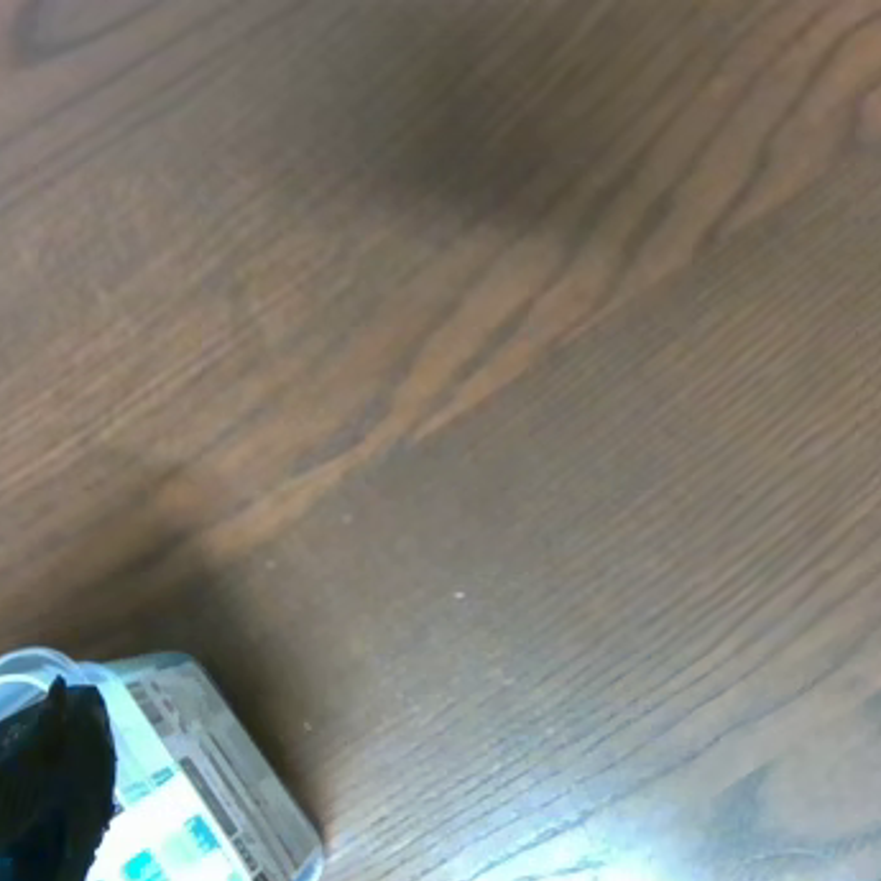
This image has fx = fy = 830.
measured depth of the container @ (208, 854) (inches):
11
claw alignment to the container (inches):
left: 4 and down: 6
